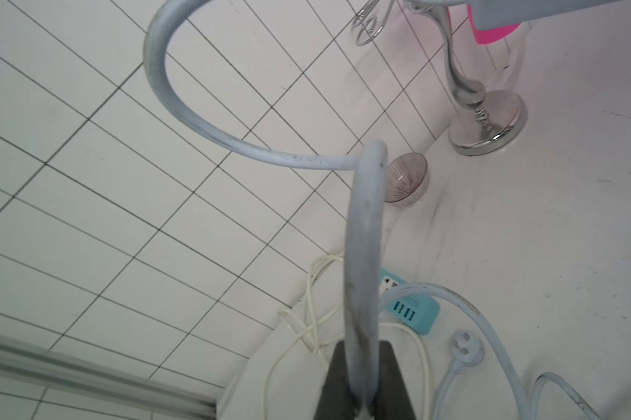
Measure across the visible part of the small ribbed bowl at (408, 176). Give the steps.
Actual span ≈ 10.4 cm
Opposite edges: (405, 206), (409, 153)
Span in pixels = √((409 - 405)² + (206 - 153)²) = 53 px
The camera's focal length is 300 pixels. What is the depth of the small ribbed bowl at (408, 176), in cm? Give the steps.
Distance = focal length × actual span / span in pixels = 300 × 10.4 / 53 = 58.9 cm
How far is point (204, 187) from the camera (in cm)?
49.6
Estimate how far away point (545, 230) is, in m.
0.393
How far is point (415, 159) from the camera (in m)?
0.572
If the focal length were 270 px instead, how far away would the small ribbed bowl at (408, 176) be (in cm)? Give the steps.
Distance = focal length × actual span / span in pixels = 270 × 10.4 / 53 = 53.0 cm
